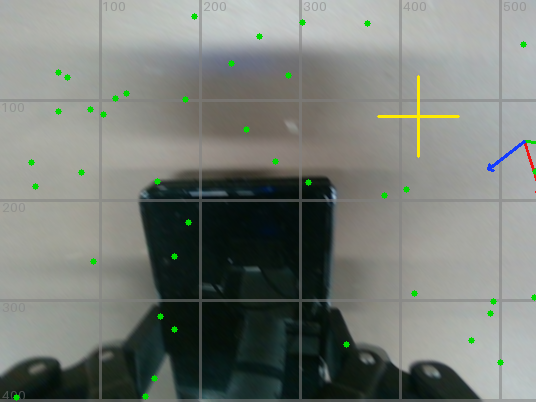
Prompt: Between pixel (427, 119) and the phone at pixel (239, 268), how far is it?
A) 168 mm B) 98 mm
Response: B) 98 mm

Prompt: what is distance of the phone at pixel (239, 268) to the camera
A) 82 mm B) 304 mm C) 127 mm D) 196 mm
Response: C) 127 mm

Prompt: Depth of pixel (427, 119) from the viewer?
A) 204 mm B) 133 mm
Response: B) 133 mm

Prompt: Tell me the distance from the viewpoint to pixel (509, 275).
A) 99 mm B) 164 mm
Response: B) 164 mm

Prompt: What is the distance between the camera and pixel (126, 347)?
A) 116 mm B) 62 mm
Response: A) 116 mm

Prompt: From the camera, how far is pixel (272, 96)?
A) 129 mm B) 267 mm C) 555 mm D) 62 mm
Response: A) 129 mm

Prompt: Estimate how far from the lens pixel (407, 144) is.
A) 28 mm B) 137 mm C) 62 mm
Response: B) 137 mm

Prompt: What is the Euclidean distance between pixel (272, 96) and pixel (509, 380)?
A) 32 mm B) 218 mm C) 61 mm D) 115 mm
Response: B) 218 mm

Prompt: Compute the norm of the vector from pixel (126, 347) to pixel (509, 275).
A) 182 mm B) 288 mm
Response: A) 182 mm

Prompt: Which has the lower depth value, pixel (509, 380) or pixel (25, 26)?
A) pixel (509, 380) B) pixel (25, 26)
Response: B) pixel (25, 26)

